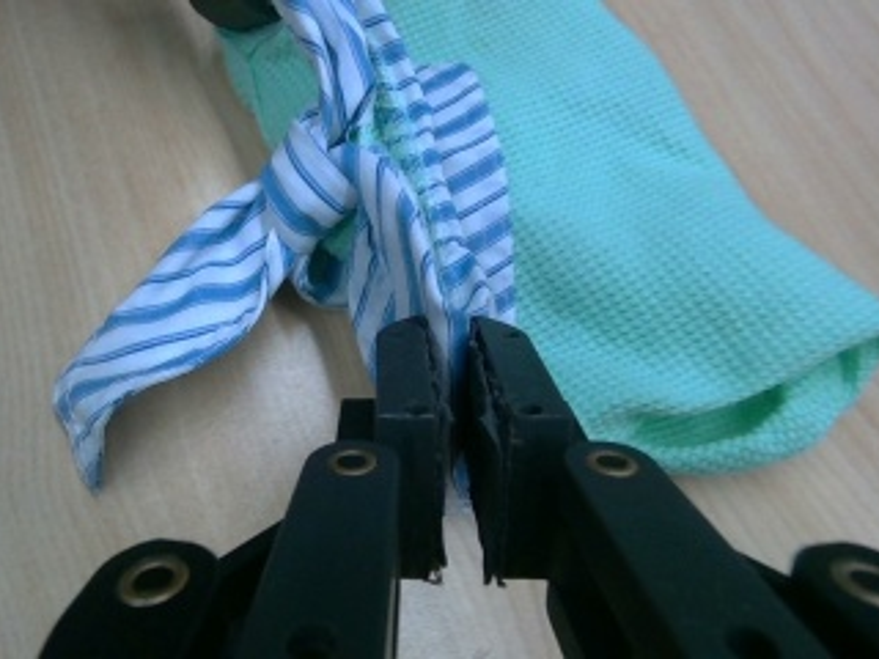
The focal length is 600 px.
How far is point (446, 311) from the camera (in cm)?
9.1
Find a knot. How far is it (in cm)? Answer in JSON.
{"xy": [311, 196], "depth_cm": 9.9}
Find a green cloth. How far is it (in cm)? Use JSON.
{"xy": [712, 339], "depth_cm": 14.9}
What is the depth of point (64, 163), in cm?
14.5
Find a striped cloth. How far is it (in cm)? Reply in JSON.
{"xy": [372, 215], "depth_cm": 9.3}
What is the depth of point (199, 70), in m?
0.167
